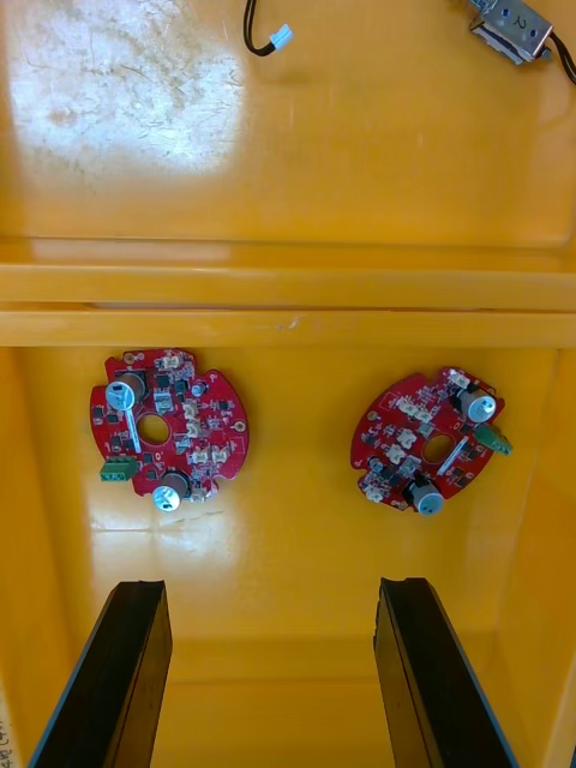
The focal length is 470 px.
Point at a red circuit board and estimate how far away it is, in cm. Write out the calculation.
Pixel: (431, 409)
Edges: (351, 456), (476, 425)
Size in the image = sqrt((476 - 351)^2 + (456 - 425)^2) = 129 px
Actual size: about 7.6 cm
Distance = focal length * actual size / size in the image = 470 * 7.6 / 129 = 27.7 cm
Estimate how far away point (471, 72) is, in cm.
21.8
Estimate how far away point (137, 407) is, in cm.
25.9
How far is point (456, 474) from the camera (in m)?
0.28
